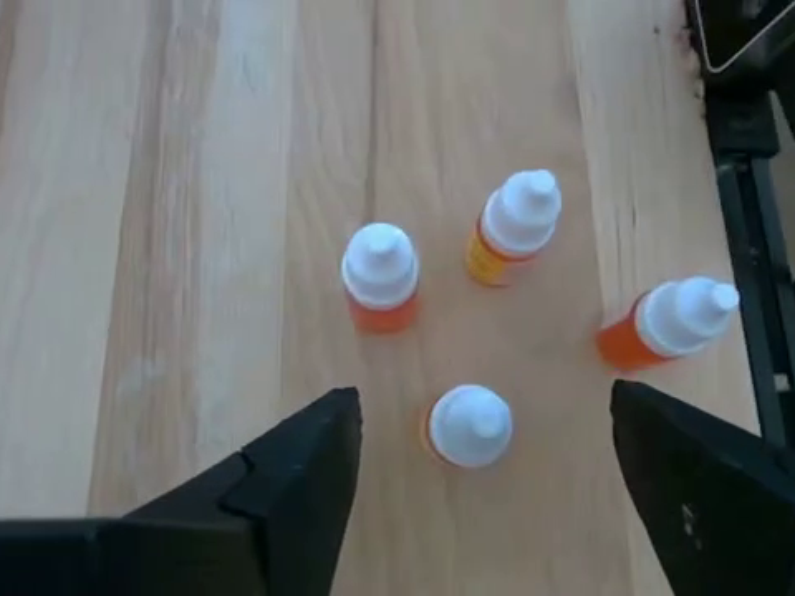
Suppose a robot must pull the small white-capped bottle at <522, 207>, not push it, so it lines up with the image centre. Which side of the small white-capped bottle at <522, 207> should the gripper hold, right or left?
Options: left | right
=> left
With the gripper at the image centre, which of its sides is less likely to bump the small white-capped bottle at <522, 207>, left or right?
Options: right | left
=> left
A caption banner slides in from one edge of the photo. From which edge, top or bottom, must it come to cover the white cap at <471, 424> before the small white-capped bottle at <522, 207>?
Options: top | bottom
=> bottom
